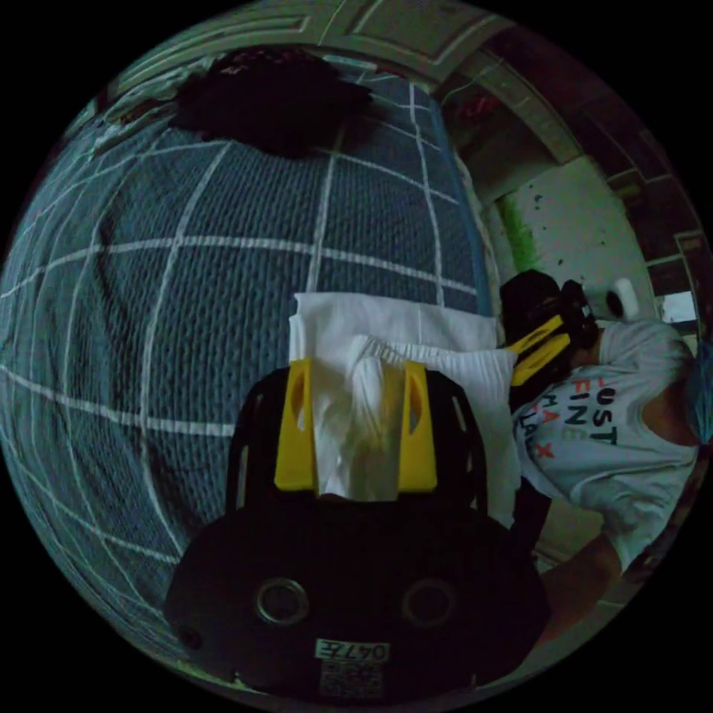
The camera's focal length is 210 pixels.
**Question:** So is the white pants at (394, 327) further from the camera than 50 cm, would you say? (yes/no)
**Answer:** no

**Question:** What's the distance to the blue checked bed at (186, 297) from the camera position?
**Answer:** 17.8 cm

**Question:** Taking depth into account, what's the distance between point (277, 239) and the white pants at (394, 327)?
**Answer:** 17.5 cm

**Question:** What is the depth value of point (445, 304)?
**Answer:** 29.0 cm

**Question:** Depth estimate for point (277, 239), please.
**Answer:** 21.6 cm

